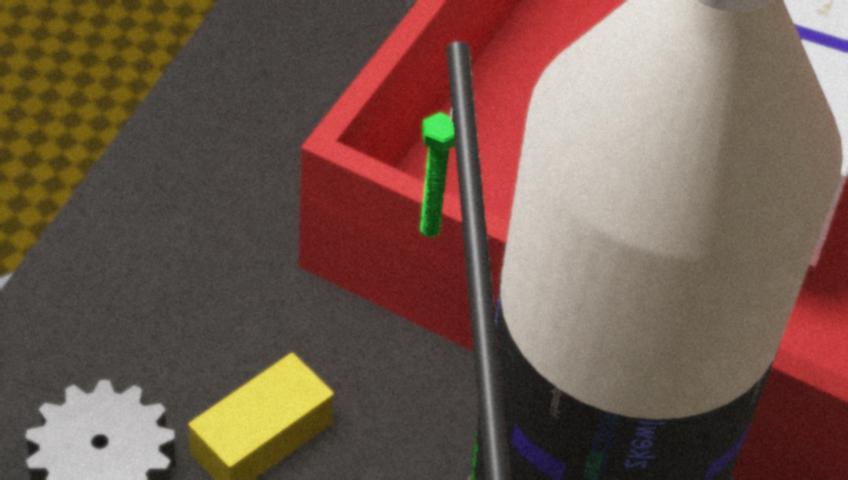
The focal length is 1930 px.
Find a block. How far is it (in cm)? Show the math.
Location: (261, 422)
Edge pixels: (201, 465), (321, 382)
Apparent size = √((321 − 201)² + (465 − 382)²) = 146 px
Actual size ≈ 5.4 cm
Distance from the camera = focal length × actual size ÷ apparent size = 1930 × 5.4 ÷ 146 = 71.4 cm
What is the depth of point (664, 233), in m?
0.506
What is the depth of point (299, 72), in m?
0.855
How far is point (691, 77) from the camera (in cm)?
48.8
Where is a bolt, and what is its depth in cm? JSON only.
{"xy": [436, 170], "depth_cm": 44.8}
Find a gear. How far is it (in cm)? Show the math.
Location: (101, 438)
Edge pixels: (27, 430), (172, 430)
Apparent size = 172 − 27 = 145 px
Actual size ≈ 5.3 cm
Distance from the camera = focal length × actual size ÷ apparent size = 1930 × 5.3 ÷ 145 = 70.5 cm
